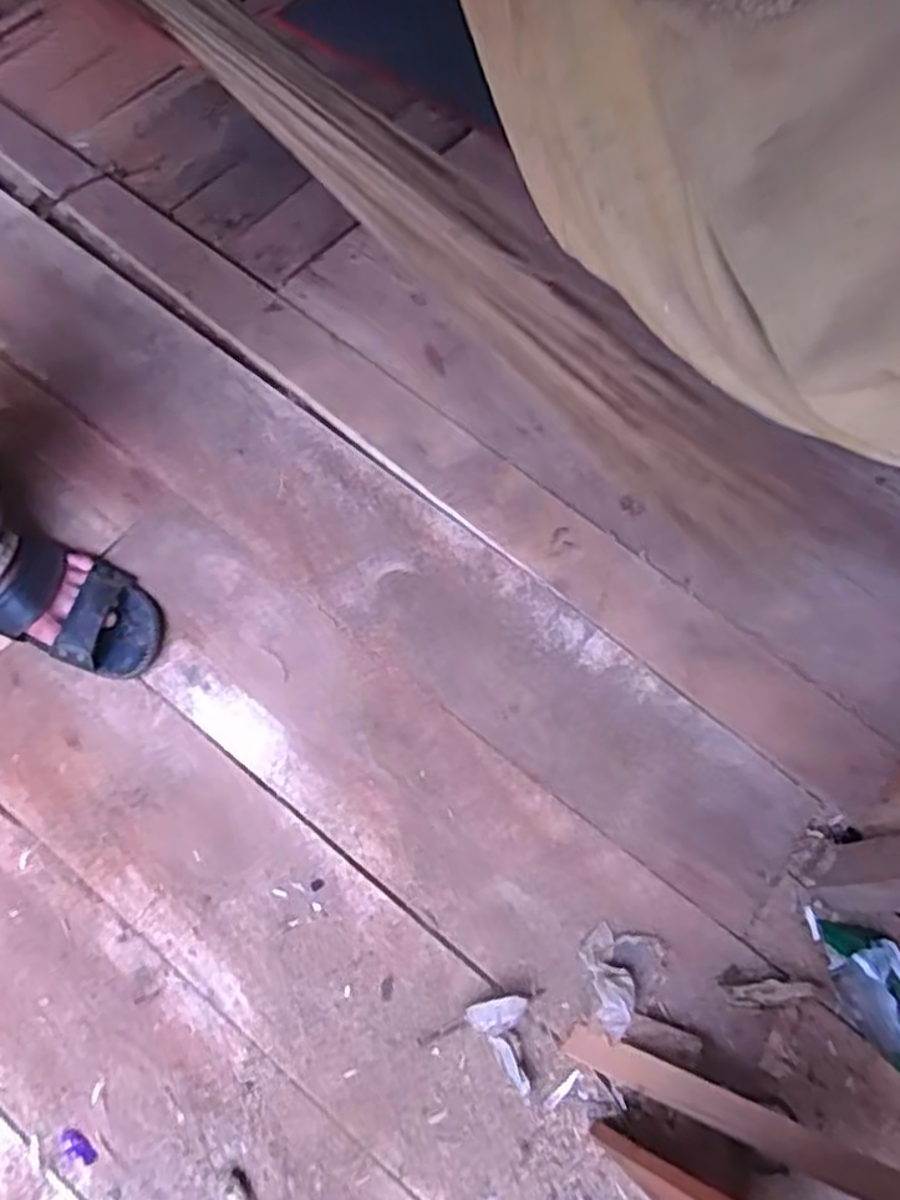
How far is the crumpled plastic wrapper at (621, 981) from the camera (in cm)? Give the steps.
Opposite edges: (620, 933), (620, 1039)
Physical size ≈ 9.8 cm
Size in the image = 1039 - 933 = 106 px
Focal length ≈ 820 px
Distance = focal length × physical size / size in the image = 820 × 9.8 / 106 = 75.8 cm
